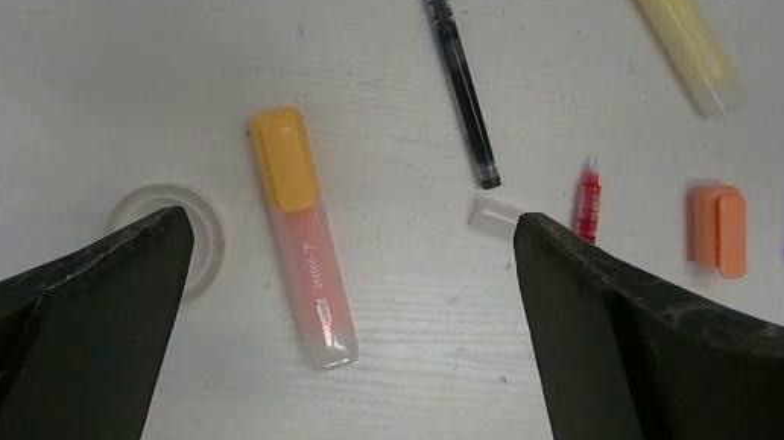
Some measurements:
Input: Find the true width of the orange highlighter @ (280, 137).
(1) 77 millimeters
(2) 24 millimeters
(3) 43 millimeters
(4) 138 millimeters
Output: (2)
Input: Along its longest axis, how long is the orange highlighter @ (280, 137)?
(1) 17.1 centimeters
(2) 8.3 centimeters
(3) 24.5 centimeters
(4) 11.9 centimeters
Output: (4)
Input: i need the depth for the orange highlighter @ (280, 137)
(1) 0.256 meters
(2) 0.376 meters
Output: (1)
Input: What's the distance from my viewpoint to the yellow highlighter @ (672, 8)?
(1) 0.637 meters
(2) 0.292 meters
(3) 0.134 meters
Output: (2)
